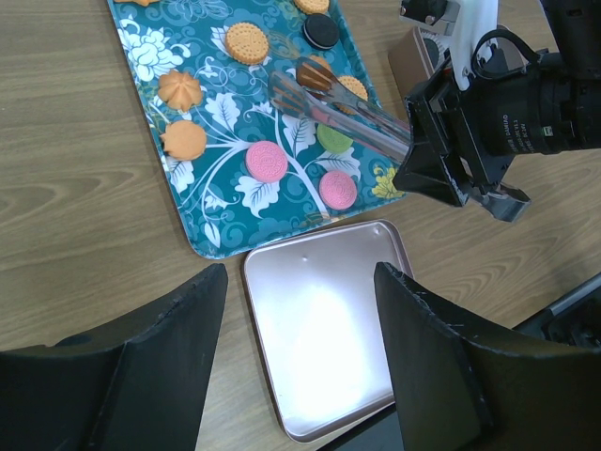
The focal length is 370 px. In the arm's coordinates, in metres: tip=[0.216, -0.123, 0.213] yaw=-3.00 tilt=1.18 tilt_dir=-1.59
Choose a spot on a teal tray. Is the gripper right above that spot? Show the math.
Teal tray: at (232, 213)
Going straight down, the gripper lands at: (220, 305)
Offset right in the image ≈ 0.007 m
Offset up in the image ≈ 0.087 m
Image right, in the arm's axes = (cos(yaw), sin(yaw)) = (cos(-3.00), sin(-3.00)) = (-0.990, -0.141)
Image up, in the arm's axes = (-sin(yaw), cos(yaw)) = (0.141, -0.990)
Move = offset right · image right + offset up · image up = 0.007 · (-0.990, -0.141) + 0.087 · (0.141, -0.990) = (0.005, -0.087) m
Target = tip + move = (0.216, -0.123) + (0.005, -0.087) = (0.221, -0.210) m
Length of the move = √(0.005² + (-0.087)²) = 0.087 m
Lined up (within 0.02 m)? 0.087 ≥ 0.02, so no
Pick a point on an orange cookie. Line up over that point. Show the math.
Orange cookie: at (247, 44)
Going straight down, the gripper lands at: (220, 305)
Offset right in the image ≈ 0.012 m
Offset up in the image ≈ 0.274 m
Image right, in the arm's axes = (cos(yaw), sin(yaw)) = (cos(-3.00), sin(-3.00)) = (-0.990, -0.141)
Image up, in the arm's axes = (-sin(yaw), cos(yaw)) = (0.141, -0.990)
Move = offset right · image right + offset up · image up = 0.012 · (-0.990, -0.141) + 0.274 · (0.141, -0.990) = (0.027, -0.273) m
Target = tip + move = (0.216, -0.123) + (0.027, -0.273) = (0.243, -0.396) m
Length of the move = √(0.027² + (-0.273)²) = 0.274 m
Lined up before moving (within 0.02 m)? 0.274 ≥ 0.02, so no
